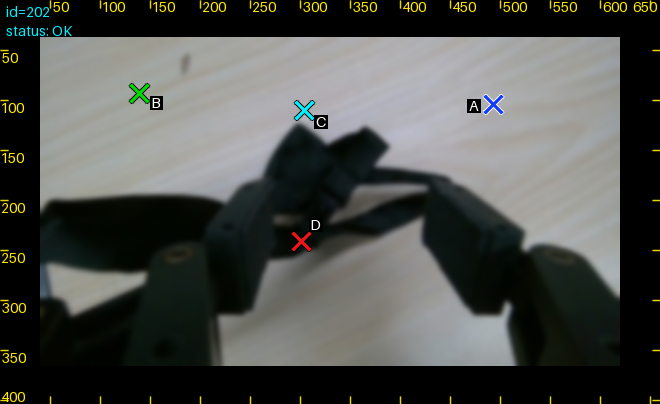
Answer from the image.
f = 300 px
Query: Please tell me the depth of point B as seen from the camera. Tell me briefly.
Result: Somewhere near 7 in.
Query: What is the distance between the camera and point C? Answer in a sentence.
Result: It's 7 in away.
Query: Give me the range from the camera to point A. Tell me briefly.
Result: Roughly 7 in from the viewpoint.
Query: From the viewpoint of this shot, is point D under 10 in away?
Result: yes
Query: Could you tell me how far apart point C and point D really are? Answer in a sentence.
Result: It comes to 3 in.
